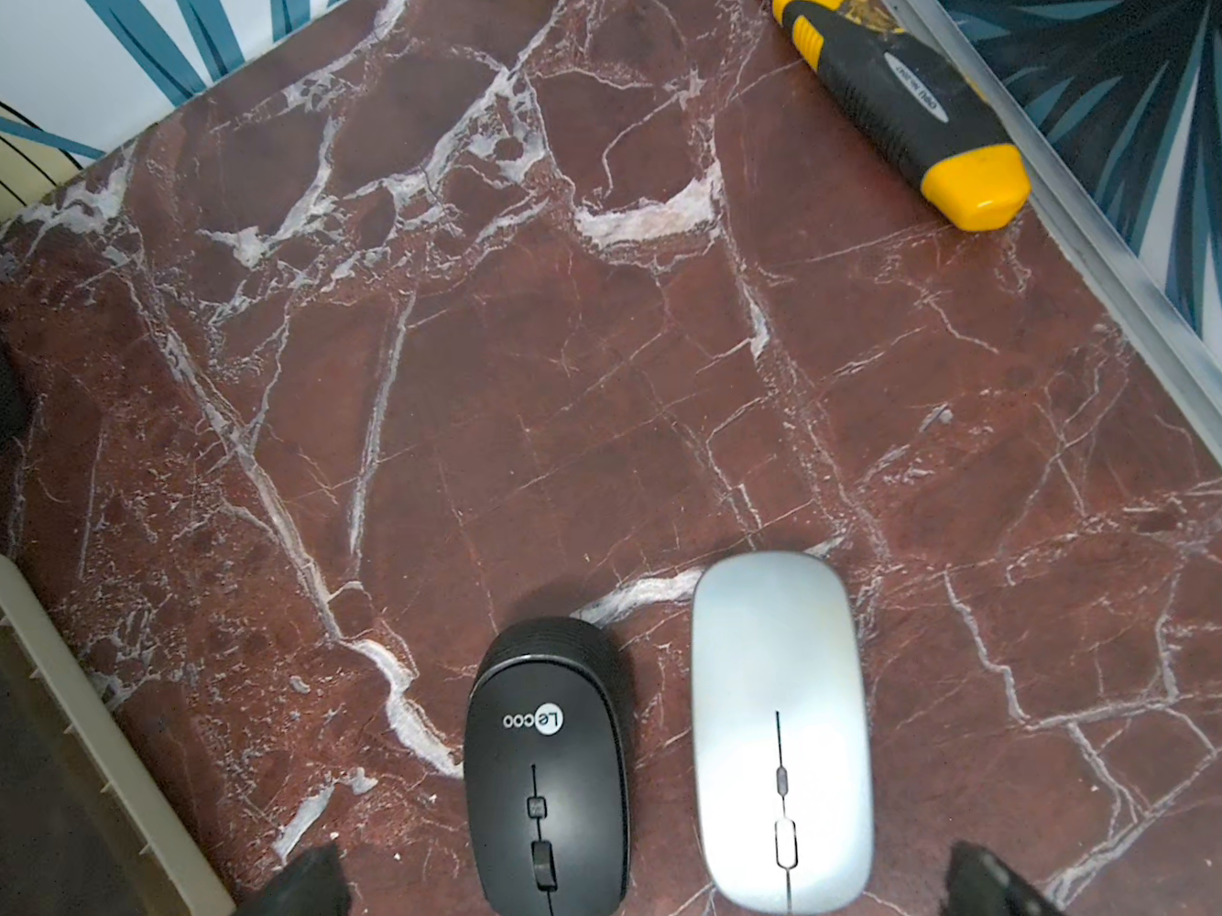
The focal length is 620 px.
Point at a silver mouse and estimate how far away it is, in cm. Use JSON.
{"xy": [780, 732], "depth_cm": 20.0}
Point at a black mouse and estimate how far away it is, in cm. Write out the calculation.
Pixel: (549, 776)
Opposite edges: (463, 774), (627, 776)
Span in the image = sqrt((627 - 463)**2 + (776 - 774)**2) = 164 px
Real span ~ 5.7 cm
Depth = focal length * real span / span in the image = 620 * 5.7 / 164 = 21.5 cm
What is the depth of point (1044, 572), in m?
0.219
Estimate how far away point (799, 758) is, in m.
0.198
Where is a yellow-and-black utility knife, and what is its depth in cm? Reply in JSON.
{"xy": [909, 108], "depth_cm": 23.6}
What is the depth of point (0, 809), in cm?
21.2
